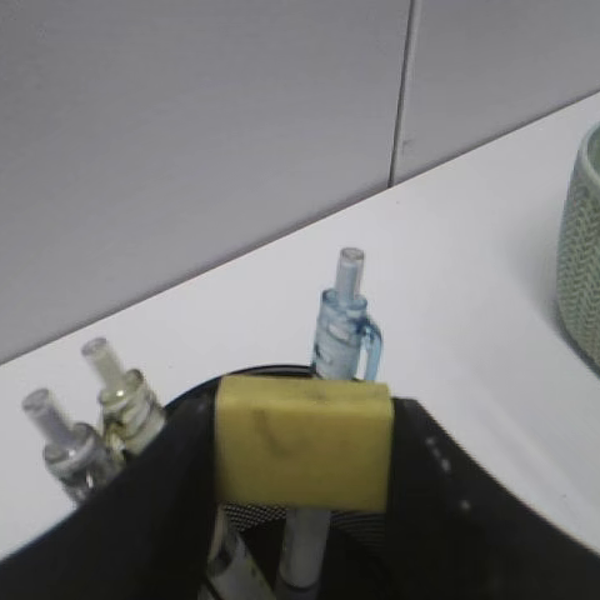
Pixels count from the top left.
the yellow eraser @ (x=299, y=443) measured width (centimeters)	3
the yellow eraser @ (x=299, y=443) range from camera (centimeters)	11
